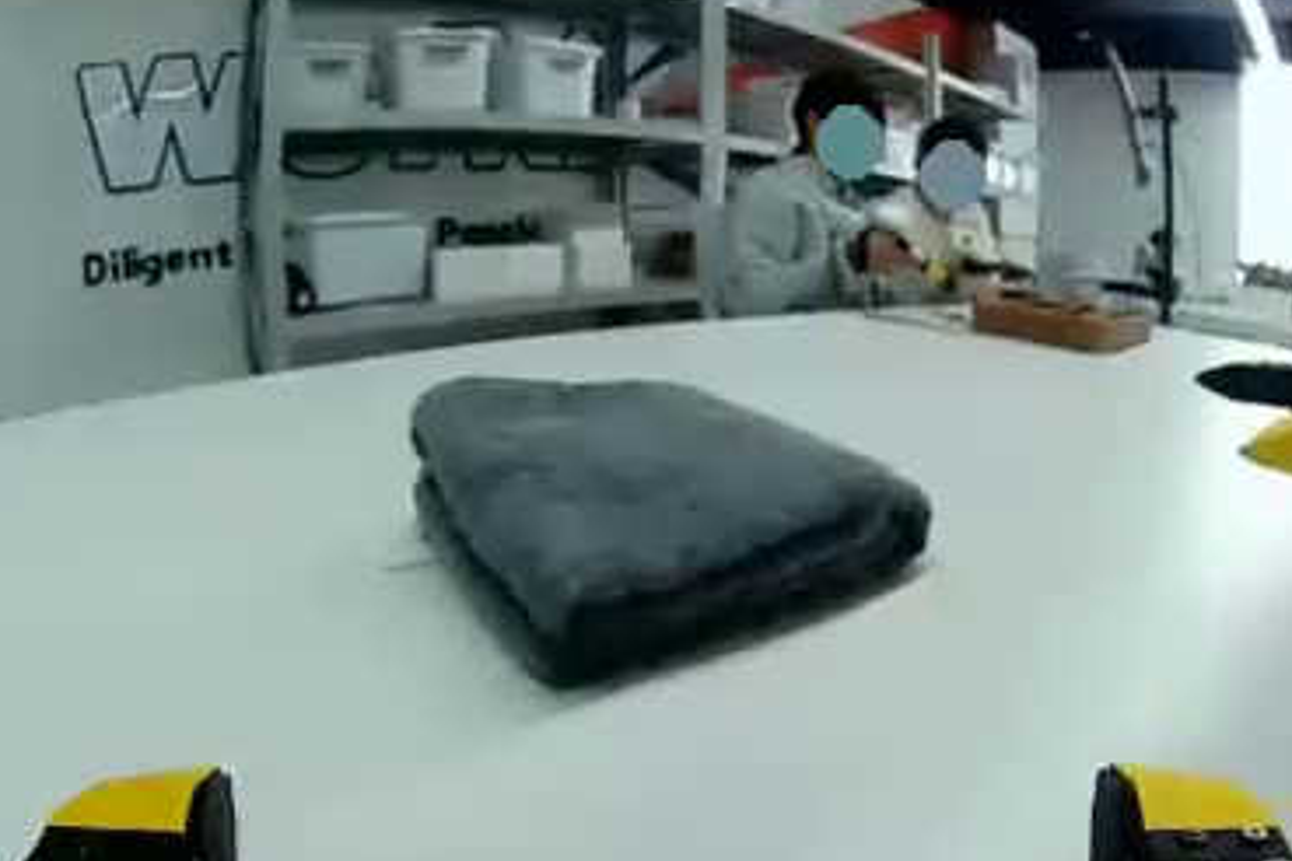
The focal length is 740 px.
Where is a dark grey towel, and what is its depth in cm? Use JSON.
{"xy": [635, 523], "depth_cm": 25.5}
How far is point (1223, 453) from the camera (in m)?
0.498
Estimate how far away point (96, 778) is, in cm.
16.5
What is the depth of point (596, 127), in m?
2.170
